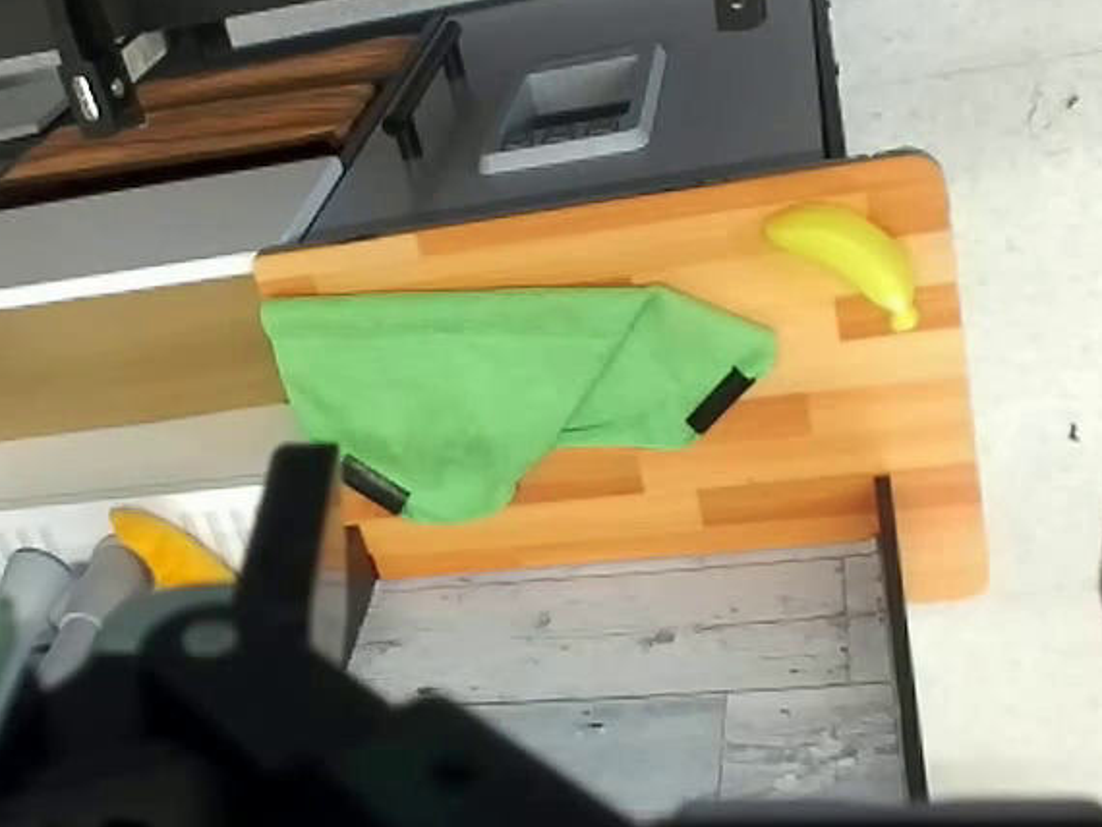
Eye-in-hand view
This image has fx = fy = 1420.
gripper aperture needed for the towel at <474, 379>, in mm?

around 116 millimetres

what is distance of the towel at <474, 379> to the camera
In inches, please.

around 32 inches

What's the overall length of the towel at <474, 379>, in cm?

around 26 centimetres

